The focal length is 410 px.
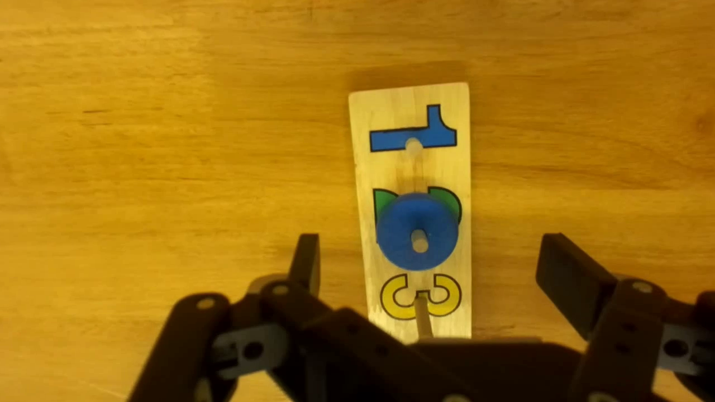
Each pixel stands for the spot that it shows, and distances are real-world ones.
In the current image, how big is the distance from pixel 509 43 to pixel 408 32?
45 millimetres

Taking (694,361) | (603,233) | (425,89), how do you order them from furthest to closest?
(603,233) → (425,89) → (694,361)

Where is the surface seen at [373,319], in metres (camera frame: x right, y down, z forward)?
(0.009, 0.062, 0.218)

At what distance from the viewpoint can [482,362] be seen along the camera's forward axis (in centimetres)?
8.9

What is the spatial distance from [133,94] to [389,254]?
14.5 centimetres

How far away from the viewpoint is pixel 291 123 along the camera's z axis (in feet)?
0.65

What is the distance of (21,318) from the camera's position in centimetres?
23.8

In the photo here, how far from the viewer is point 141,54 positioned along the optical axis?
0.627 ft

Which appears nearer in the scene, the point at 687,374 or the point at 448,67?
the point at 687,374

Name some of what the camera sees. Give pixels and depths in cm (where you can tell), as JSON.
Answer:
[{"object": "blue ring", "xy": [405, 226]}, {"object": "pale wooden strip", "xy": [385, 108], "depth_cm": 18.7}]

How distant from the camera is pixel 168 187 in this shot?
20.9 cm

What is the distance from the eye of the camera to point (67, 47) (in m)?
0.19

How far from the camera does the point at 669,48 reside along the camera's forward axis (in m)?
0.18

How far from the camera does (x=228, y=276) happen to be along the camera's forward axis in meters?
0.22

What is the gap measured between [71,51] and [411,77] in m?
0.16

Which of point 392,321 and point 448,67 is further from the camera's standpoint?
point 392,321

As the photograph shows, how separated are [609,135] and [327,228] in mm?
141

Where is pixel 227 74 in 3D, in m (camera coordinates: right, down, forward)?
(-0.061, -0.060, 0.192)
